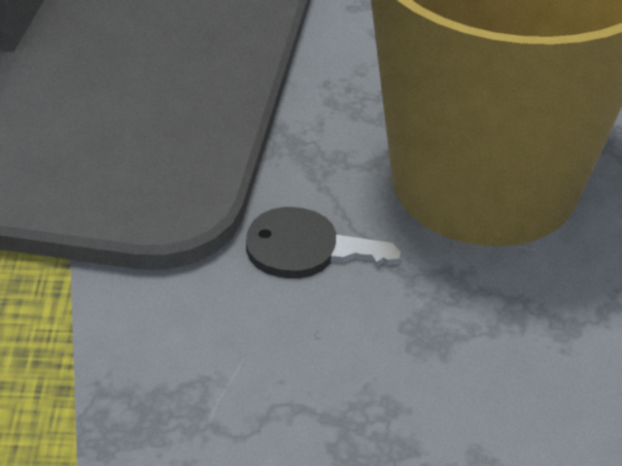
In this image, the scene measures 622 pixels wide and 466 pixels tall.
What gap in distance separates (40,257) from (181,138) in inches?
2.30

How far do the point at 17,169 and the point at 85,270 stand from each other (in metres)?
0.041

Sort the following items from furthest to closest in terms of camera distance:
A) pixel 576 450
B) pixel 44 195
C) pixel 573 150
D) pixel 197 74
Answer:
pixel 197 74
pixel 44 195
pixel 573 150
pixel 576 450

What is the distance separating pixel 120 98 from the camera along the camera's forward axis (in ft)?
1.327

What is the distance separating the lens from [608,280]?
1.196 ft

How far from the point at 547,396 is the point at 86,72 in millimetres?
186

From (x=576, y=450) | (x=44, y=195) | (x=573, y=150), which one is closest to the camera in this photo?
(x=576, y=450)

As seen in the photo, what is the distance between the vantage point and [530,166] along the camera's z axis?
345 millimetres

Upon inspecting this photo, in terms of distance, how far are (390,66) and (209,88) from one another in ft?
0.281

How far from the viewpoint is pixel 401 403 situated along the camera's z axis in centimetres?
33.1

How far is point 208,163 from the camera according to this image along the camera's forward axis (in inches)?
15.07

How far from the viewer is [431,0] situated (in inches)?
14.95

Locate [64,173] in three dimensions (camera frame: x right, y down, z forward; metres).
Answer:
(-0.074, -0.018, 0.378)

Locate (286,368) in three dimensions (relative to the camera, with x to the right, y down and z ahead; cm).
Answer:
(-0.7, 3.7, 33.9)

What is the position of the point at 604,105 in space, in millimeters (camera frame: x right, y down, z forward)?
(79, -34, 336)

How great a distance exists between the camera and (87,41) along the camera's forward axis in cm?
42.6

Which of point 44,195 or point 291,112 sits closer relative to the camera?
point 44,195

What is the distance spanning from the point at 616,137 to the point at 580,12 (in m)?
0.053

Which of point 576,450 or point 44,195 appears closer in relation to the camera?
point 576,450

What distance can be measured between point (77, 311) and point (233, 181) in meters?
0.062

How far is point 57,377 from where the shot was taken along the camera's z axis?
33.5 centimetres

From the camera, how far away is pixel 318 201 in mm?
386
